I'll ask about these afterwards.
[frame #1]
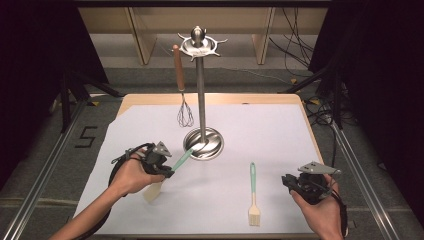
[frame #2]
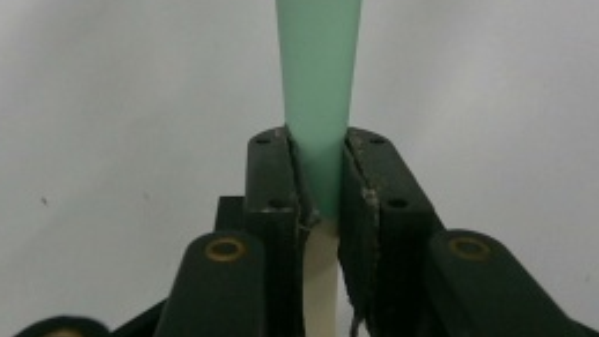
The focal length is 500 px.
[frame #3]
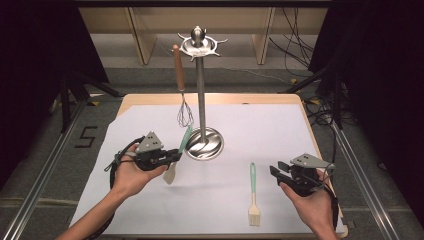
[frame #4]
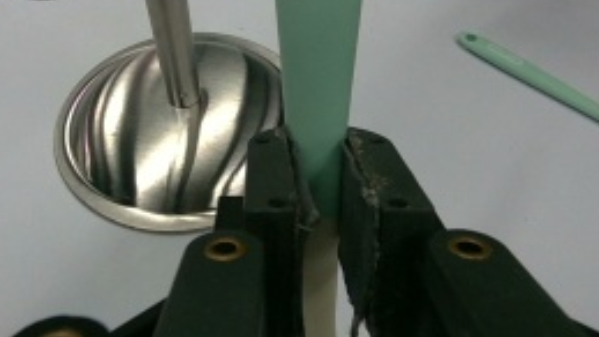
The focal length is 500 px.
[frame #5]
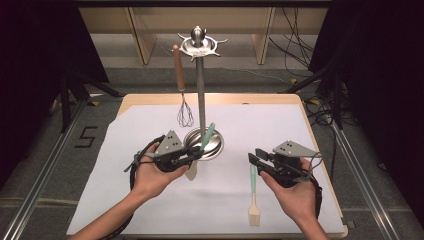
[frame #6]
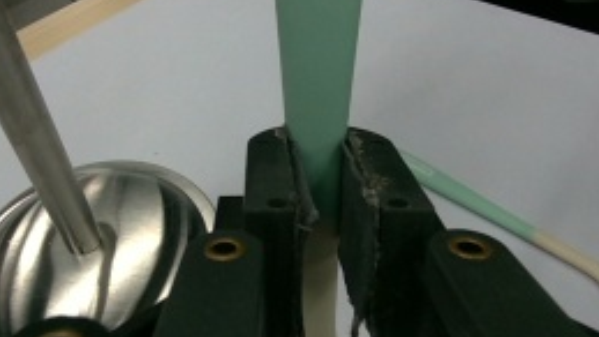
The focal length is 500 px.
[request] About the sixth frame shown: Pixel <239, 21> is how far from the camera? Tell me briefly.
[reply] 44.9 centimetres.
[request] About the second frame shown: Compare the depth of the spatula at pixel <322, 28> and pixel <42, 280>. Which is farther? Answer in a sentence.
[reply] Pixel <42, 280> is further.
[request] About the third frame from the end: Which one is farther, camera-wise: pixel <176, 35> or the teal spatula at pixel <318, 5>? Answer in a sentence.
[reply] It's pixel <176, 35>.
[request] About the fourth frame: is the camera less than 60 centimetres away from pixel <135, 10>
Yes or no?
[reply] yes
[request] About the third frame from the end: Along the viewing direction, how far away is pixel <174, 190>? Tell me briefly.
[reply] Roughly 24.2 centimetres from the viewpoint.
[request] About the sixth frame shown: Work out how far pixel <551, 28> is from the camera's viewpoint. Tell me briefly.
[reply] 44.8 centimetres or so.
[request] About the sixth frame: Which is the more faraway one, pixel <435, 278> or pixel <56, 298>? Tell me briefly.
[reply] Pixel <56, 298>, I'd say.
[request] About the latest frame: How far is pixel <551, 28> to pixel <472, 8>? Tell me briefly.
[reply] Just about 7.0 centimetres.
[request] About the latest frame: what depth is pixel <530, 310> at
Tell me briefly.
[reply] Roughly 5.8 centimetres from the viewpoint.
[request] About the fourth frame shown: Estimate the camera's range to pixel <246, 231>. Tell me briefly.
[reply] Approximately 7.6 centimetres.
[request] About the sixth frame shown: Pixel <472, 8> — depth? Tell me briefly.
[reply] Estimated at 47.2 centimetres.
